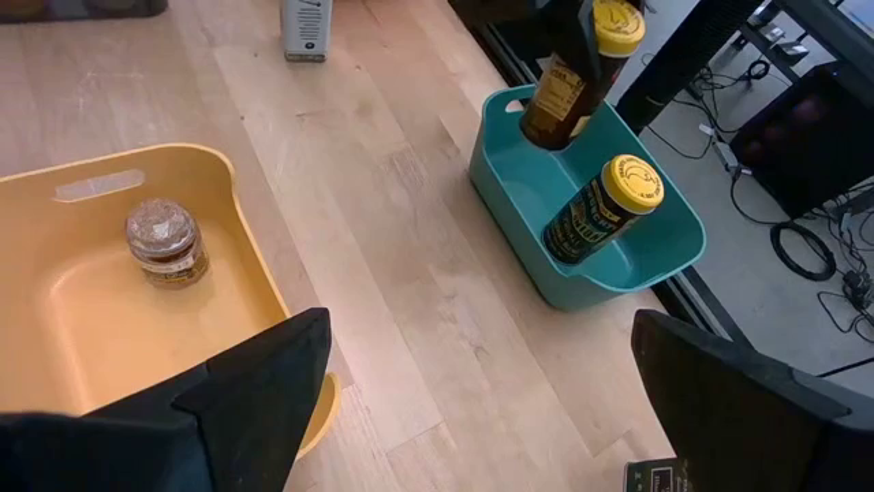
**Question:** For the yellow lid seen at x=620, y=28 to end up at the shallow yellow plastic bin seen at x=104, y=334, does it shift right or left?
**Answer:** Left.

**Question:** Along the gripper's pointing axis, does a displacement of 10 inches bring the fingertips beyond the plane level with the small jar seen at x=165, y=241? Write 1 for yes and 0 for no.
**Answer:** 1

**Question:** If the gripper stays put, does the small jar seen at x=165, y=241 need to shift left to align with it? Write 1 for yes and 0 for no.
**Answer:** 0

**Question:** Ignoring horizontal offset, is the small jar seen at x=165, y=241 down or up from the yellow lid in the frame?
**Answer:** Down.

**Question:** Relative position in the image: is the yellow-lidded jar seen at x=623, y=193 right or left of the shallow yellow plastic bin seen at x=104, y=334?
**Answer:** Right.

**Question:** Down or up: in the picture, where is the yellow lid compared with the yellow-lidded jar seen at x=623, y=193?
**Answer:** Up.

